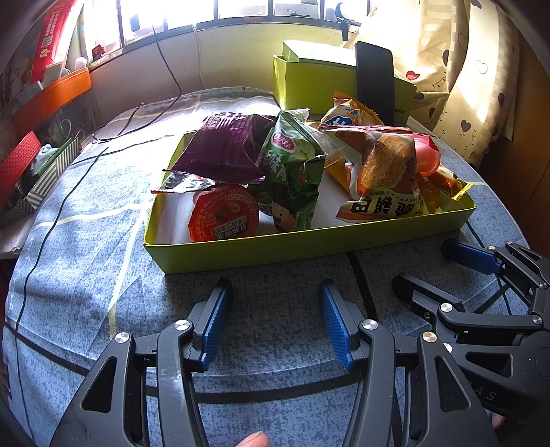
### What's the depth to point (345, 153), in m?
0.148 metres

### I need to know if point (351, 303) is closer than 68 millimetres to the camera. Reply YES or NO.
NO

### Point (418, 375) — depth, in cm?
4.9 centimetres

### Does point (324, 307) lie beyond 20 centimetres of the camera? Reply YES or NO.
NO

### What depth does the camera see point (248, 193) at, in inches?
5.0 inches

